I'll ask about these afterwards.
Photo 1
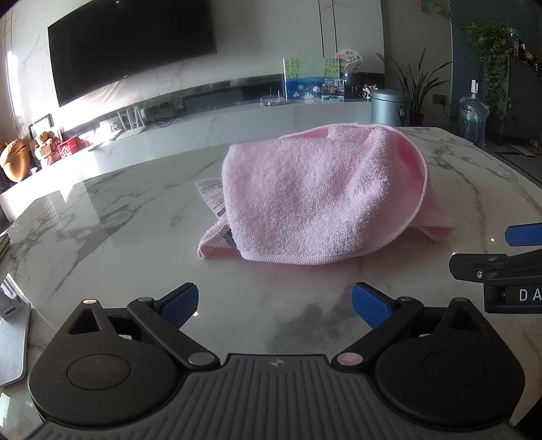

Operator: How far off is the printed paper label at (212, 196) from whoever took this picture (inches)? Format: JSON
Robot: {"result_in": 10}
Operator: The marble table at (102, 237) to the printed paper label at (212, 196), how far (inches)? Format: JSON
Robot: {"result_in": 7}
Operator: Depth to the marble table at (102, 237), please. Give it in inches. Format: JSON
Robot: {"result_in": 11}
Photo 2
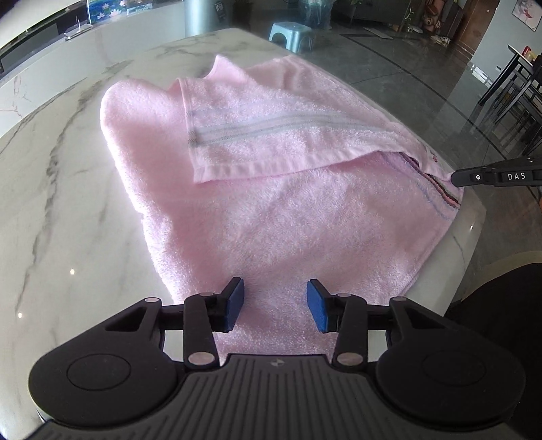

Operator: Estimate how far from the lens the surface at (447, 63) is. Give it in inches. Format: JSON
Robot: {"result_in": 82}
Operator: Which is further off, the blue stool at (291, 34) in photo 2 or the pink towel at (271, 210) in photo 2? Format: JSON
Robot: {"result": "blue stool"}
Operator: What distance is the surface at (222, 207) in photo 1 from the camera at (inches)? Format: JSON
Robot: {"result_in": 9}
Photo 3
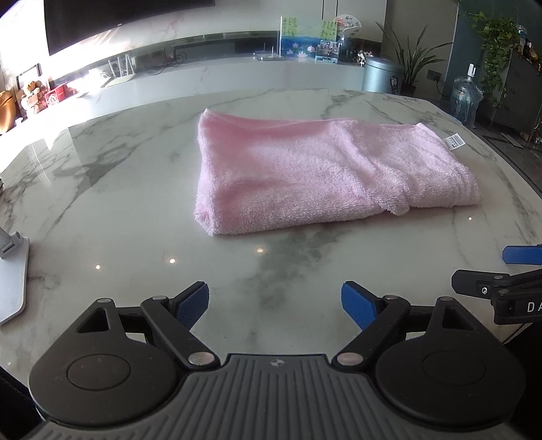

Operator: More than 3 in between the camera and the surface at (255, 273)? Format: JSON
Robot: {"result": true}
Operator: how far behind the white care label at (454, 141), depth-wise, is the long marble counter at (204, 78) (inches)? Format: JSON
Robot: {"result_in": 39}
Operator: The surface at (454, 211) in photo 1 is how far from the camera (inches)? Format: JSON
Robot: {"result_in": 10}
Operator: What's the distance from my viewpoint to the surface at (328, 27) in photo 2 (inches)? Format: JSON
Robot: {"result_in": 65}
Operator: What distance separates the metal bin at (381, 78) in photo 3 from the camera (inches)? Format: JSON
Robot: {"result_in": 47}
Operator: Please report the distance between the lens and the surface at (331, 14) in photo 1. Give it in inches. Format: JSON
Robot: {"result_in": 50}
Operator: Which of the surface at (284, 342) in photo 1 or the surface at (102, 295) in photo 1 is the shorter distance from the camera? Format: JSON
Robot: {"result": "surface at (284, 342) in photo 1"}
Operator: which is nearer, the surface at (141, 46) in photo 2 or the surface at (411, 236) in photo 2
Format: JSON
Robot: {"result": "surface at (411, 236) in photo 2"}
